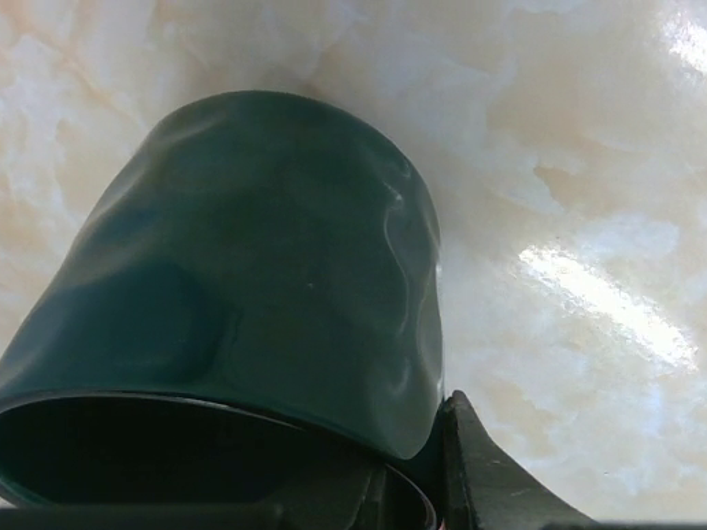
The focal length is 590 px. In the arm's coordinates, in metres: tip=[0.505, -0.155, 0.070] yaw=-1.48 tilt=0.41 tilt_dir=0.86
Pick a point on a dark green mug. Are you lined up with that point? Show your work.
Dark green mug: pixel (226, 345)
Spot straight below the gripper: (460, 313)
Gap right in the image ≈ -0.016 m
Gap up in the image ≈ 0.047 m, ignoring height (the point only appears below the landing spot because of the viewpoint)
Image right, in the arm's axes = (cos(yaw), sin(yaw)) = (cos(-1.48), sin(-1.48)) = (0.091, -0.996)
Image up, in the arm's axes = (-sin(yaw), cos(yaw)) = (0.996, 0.091)
Move = gap right * image right + gap up * image up = -0.016 * (0.091, -0.996) + 0.047 * (0.996, 0.091) = (0.045, 0.020) m
Goal = tip + move = (0.505, -0.155) + (0.045, 0.020) = (0.550, -0.135) m
Length of the move = sqrt(0.045^2 + 0.020^2) = 0.049 m
Lined up (within 0.02 m)? 0.049 >= 0.02, so no
